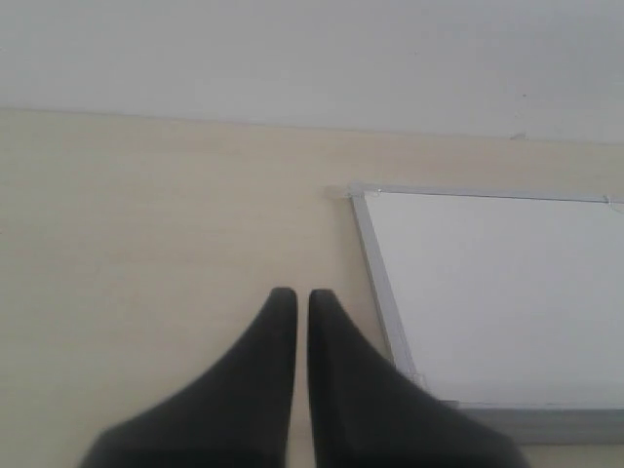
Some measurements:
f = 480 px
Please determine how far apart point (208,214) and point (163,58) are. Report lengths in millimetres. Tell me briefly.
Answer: Measured point to point, point (208,214) and point (163,58) are 253 millimetres apart.
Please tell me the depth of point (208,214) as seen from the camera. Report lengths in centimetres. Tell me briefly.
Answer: Relative to the camera, point (208,214) sits at a depth of 48.5 centimetres.
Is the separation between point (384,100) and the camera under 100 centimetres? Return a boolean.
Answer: true
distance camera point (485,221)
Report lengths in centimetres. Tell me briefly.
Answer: The range from the camera to point (485,221) is 52.6 centimetres.
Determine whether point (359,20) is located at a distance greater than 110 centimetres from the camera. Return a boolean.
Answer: false
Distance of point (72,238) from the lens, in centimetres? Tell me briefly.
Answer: From where the picture was taken, point (72,238) is about 43.1 centimetres away.
